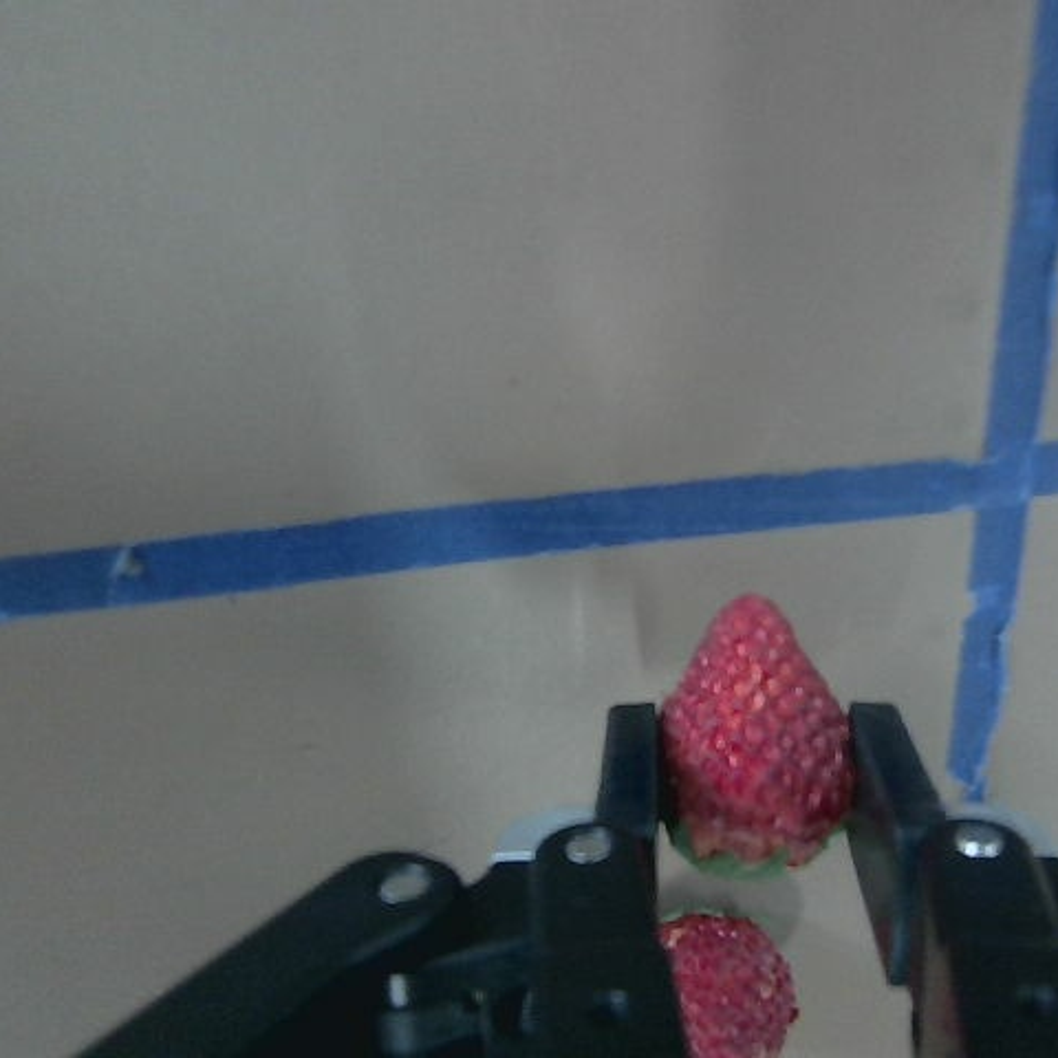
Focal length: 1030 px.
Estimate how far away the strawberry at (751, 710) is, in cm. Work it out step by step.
True span ~ 4.0 cm
Endpoints: (738, 601), (772, 868)
Apparent span = sqrt((772 - 738)**2 + (868 - 601)**2) = 269 px
Distance from the camera = focal length * true span / apparent span = 1030 * 4.0 / 269 = 15.3 cm
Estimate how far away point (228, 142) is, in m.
0.131
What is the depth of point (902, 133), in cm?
14.7
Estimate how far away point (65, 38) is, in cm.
12.3
